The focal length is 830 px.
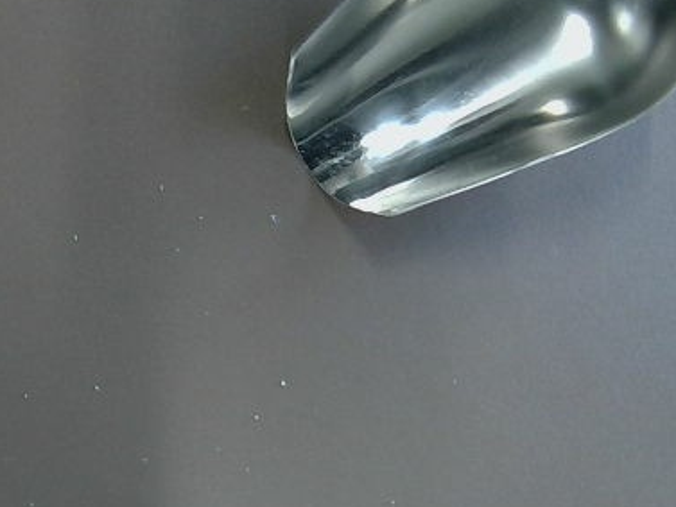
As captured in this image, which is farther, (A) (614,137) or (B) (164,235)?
(A) (614,137)

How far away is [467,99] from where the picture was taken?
30.0cm

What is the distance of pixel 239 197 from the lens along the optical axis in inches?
12.33

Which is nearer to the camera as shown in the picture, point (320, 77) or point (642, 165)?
point (320, 77)

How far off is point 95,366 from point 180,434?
0.134 feet

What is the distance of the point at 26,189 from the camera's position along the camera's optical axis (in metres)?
0.30

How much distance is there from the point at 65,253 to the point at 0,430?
0.07 meters

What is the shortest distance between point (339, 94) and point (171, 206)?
0.07 m

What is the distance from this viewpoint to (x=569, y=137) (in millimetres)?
299

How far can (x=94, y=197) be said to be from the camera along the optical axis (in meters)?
0.31

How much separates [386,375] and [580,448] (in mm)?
79

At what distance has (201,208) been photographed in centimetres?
31.1

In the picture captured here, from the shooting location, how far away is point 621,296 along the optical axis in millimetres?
328

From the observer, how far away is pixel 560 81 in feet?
0.99

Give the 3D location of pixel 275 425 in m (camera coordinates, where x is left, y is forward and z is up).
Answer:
(0.024, 0.310, -0.065)

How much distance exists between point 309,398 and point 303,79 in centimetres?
11.8

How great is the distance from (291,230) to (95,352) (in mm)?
87

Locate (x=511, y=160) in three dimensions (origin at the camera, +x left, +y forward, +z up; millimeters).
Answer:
(-60, 300, 32)

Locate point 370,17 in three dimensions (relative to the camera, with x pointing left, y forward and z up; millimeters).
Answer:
(-11, 298, 83)

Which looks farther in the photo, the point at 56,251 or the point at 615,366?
the point at 615,366

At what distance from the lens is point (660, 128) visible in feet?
1.09
